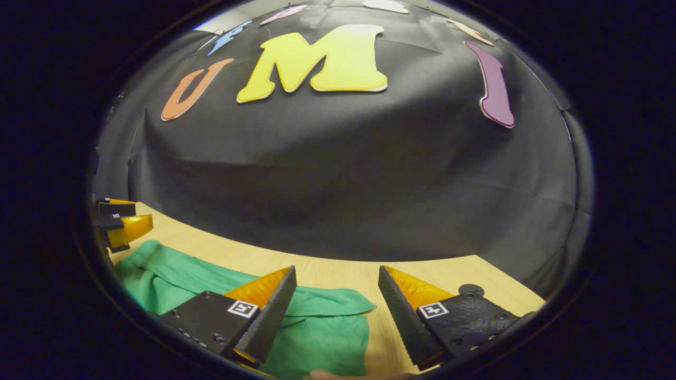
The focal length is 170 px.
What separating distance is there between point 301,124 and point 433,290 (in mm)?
312

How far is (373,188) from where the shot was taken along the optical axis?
0.29 m

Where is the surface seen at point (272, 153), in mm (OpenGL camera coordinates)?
(-123, 85, -281)

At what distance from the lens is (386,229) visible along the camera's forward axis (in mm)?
305

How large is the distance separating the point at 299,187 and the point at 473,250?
440 millimetres

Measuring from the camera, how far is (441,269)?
0.26 m

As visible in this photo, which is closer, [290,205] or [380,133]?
[380,133]

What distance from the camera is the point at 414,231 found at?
0.30 m

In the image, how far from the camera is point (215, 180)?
29.9 cm

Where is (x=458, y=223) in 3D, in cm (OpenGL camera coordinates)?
(25.1, -6.8, -28.7)

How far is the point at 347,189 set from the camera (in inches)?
11.52

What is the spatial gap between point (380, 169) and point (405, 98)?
0.16 meters

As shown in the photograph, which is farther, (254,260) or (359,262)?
(359,262)

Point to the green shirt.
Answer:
(311, 338)

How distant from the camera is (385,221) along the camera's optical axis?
301 mm

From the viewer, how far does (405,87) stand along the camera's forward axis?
0.23 m

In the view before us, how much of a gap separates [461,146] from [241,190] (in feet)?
1.49

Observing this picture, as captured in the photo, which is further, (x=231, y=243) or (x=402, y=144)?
(x=231, y=243)
